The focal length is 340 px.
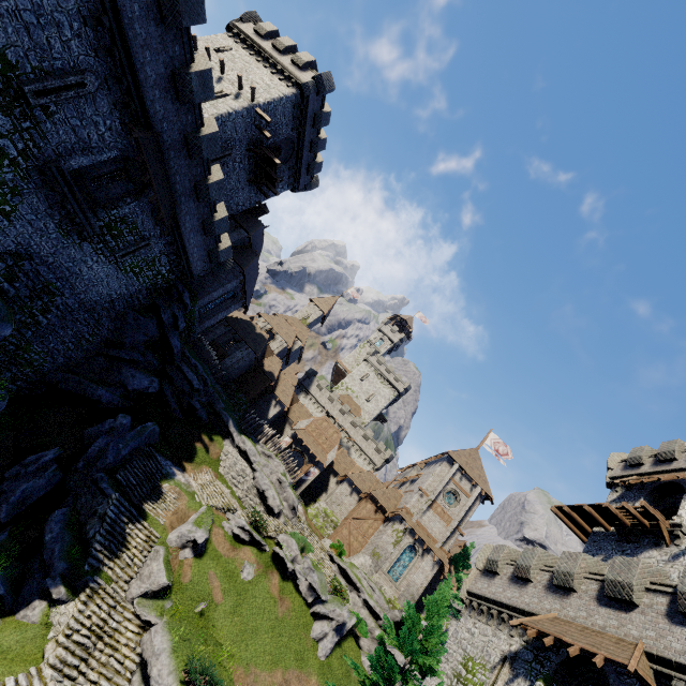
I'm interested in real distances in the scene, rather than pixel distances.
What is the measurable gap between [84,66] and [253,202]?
21.2m

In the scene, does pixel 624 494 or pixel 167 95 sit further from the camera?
pixel 624 494

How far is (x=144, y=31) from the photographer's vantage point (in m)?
13.9

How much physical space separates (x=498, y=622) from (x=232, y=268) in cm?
3167

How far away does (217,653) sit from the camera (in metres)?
18.3

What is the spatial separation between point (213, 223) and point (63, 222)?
8509 mm

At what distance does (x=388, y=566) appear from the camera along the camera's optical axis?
33.7 meters

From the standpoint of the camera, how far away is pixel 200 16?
14453mm

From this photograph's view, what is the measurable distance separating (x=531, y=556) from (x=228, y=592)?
18.4 m

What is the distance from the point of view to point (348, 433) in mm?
59844

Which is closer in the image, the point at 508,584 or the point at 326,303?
the point at 508,584

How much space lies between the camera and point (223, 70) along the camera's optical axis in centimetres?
2744

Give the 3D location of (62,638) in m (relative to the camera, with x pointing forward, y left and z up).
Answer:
(13.85, 11.32, -11.93)

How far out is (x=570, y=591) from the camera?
16.3 metres

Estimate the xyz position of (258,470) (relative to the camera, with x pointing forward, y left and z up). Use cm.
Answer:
(3288, 806, -1217)

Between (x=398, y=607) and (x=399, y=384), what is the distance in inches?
1705

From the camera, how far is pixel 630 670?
10977 millimetres

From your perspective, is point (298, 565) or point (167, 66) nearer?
point (167, 66)

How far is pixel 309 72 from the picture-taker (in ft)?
97.1

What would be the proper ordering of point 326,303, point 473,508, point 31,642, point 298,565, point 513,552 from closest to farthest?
point 31,642 < point 513,552 < point 298,565 < point 473,508 < point 326,303

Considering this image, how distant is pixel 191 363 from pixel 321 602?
21.5m

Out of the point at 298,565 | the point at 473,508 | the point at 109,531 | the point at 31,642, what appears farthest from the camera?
the point at 473,508

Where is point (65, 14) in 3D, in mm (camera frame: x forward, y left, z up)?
(12320, 9953, 11801)
